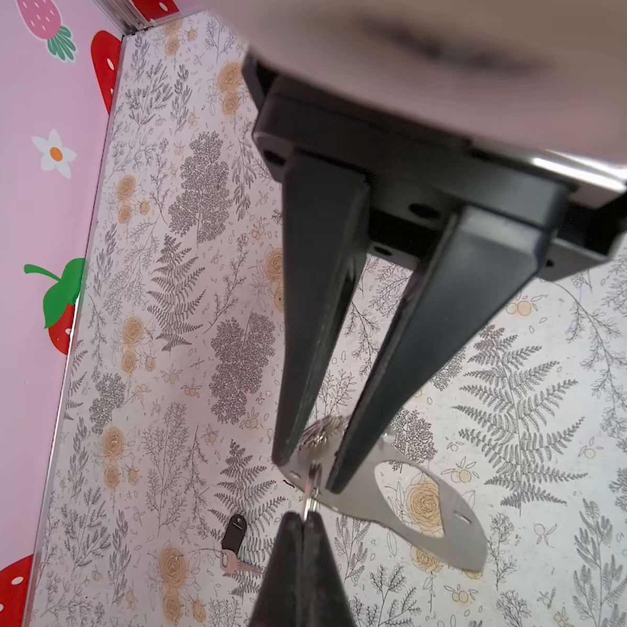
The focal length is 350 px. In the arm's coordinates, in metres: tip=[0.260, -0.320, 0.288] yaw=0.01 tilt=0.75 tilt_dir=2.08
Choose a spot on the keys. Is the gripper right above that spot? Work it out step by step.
Keys: pixel (235, 552)
Spot straight below the gripper: (414, 432)
Error right in the image: about -0.202 m
Error up in the image: about -0.128 m
Image right, in the arm's axes = (cos(yaw), sin(yaw)) = (cos(0.01), sin(0.01)) = (1.000, 0.010)
Image up, in the arm's axes = (-sin(yaw), cos(yaw)) = (-0.010, 1.000)
Move = error right * image right + error up * image up = -0.202 * (1.000, 0.010) + (-0.128) * (-0.010, 1.000) = (-0.201, -0.130) m
New position = tip + move = (0.260, -0.320) + (-0.201, -0.130) = (0.059, -0.450) m
Length of the move = sqrt((-0.201)^2 + (-0.130)^2) = 0.239 m
Lined up (within 0.02 m)? 0.239 >= 0.02, so no
